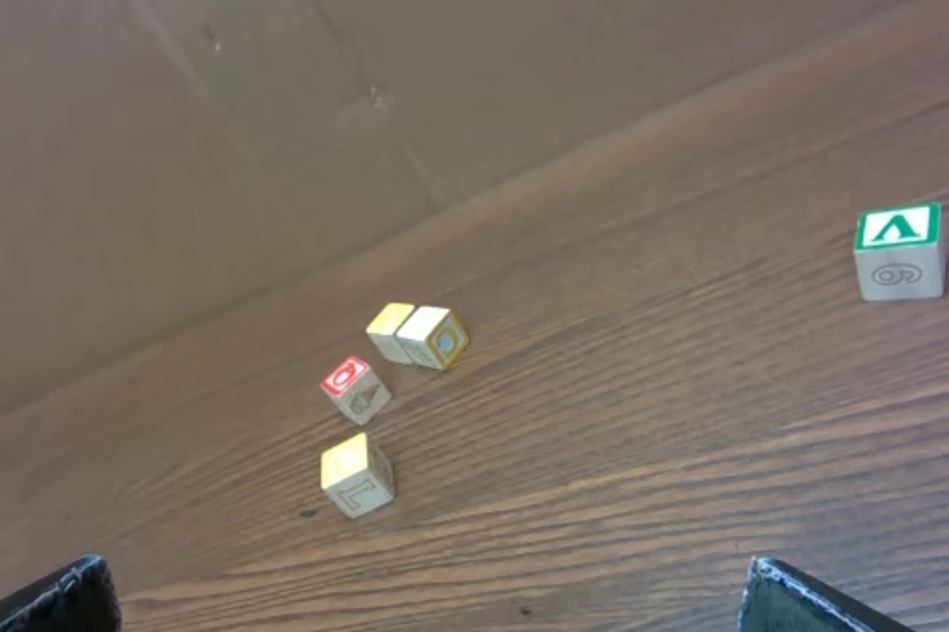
### Checking: how far is the pale block @ (353, 387) from my camera right now (inches)?
17 inches

### The pale block @ (353, 387) less wide than 0.7 inches? (yes/no)
no

